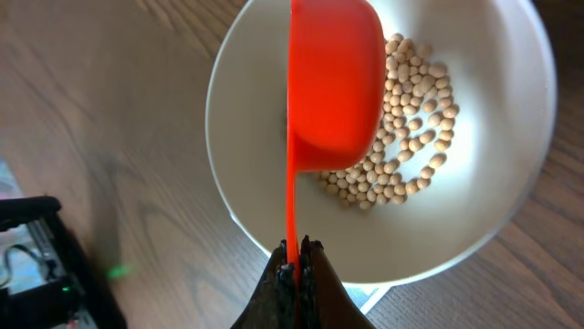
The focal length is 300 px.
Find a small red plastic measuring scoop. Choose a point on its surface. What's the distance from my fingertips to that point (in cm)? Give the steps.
Where the fingertips would meet: pixel (288, 272), depth ≈ 9.5 cm
Small red plastic measuring scoop: pixel (338, 42), depth ≈ 9.0 cm
Forward = object depth − fingertip depth = 9.0 − 9.5 = -0.5 cm
Right of the fingertips ≈ 1.5 cm
Down from the fingertips ≈ -7.1 cm
Distance = √(forward² + right² + down²) = √((-0.5)² + 1.5² + (-7.1)²) = 7.3 cm
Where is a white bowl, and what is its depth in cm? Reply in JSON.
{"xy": [392, 245], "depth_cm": 16.0}
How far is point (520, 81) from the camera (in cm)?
11.7
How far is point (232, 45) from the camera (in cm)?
17.5
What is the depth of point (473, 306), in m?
0.203
